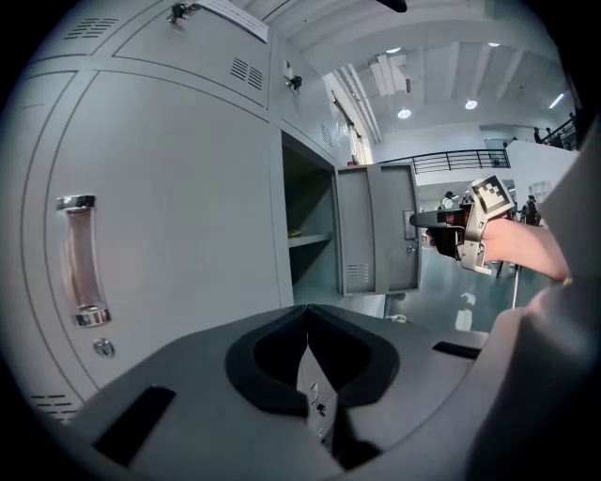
Q1. Is the surface at <359, 112> less than 2.2 m from the camera? (yes/no)
A1. No.

Q2. Could you check which is nearer to the camera, the surface at <322, 287> or the surface at <177, 240>?
A2. The surface at <177, 240>.

Q3. Measure the straight-line distance from the surface at <245, 116> to the surface at <359, 112>. Measure in m.
A3. 5.554 m.

Q4. Which is the more faraway one, the surface at <244, 306> or the surface at <319, 153>?
A4. The surface at <319, 153>.

Q5. Could you estimate how far the surface at <339, 234> is from the camera (m)?
A5. 0.452 m.

Q6. Measure the surface at <244, 306> to the surface at <319, 153>, straight line. Measure in m.
A6. 0.383 m.

Q7. Report the depth value at the surface at <245, 116>. Measure in m.
A7. 0.167 m.

